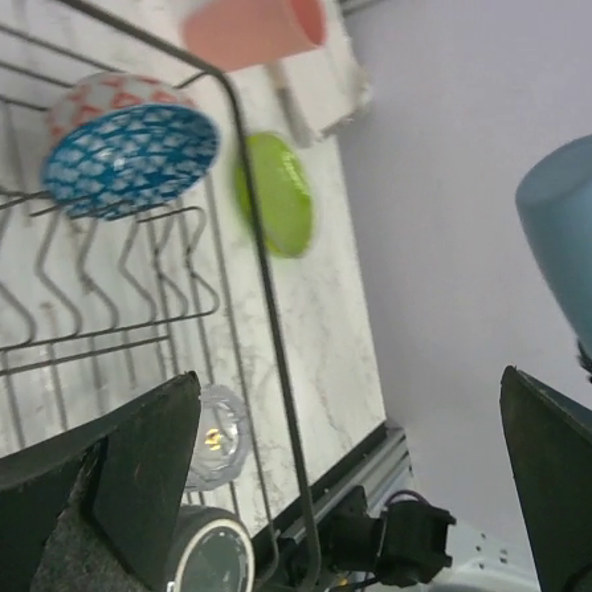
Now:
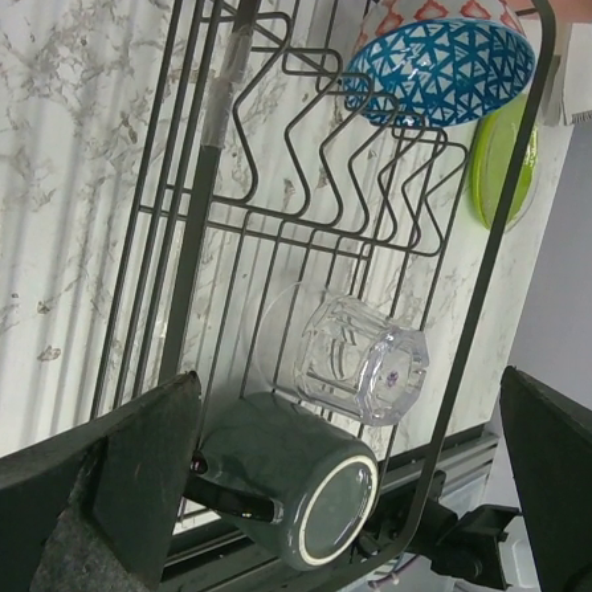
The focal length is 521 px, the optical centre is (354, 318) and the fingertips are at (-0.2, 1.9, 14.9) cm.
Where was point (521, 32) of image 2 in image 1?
[185, 103]
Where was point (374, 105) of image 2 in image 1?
[98, 204]
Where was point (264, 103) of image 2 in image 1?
out of view
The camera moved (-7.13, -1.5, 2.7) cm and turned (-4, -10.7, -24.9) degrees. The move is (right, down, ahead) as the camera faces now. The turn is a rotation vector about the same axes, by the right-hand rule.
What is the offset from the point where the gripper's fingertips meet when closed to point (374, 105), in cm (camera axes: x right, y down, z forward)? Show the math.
In image 1: (98, 204)
Lens distortion: small
Without the rotation = (98, 204) rotated by (4, 10.7, 24.9) degrees = (277, 100)
Disparity in x = 277 - 374 = -97 px
Pixels from centre = 277 - 354 = -77 px
Depth = (focal length · move right - pixels from centre · move ahead) / disparity = (521 · (-7.13) - (-77) · 2.7) / (-97) = (-3714.73 - (-207.9)) / (-97) = -3506.83 / (-97) = 36.2 cm
Right of the camera = (x - centre x) · depth / focal length = (374 - 354) · 36.2 / 521 = 1.4 cm
Down from the camera = (y - centre y) · depth / focal length = (105 - 318) · 36.2 / 521 = -14.8 cm
From the fingertips = (right, down, depth) - fingertips = (1.4, -14.8, 36.2) - (-0.2, 1.9, 14.9) = (1.6, -16.7, 21.3) cm
Between the fingers? no
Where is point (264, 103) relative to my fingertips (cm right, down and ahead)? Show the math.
In image 1: out of view, so can't triangulate
Depth ≈ 32.3 cm
Right of the camera = (x - centre x) · depth / focal length = (264 - 354) · 32.3 / 521 = -5.6 cm
Down from the camera = (y - centre y) · depth / focal length = (103 - 318) · 32.3 / 521 = -13.3 cm
From the fingertips = (right, down, depth) - fingertips = (-5.6, -13.3, 32.3) - (-0.2, 1.9, 14.9) = (-5.4, -15.2, 17.4) cm
Between the fingers? no
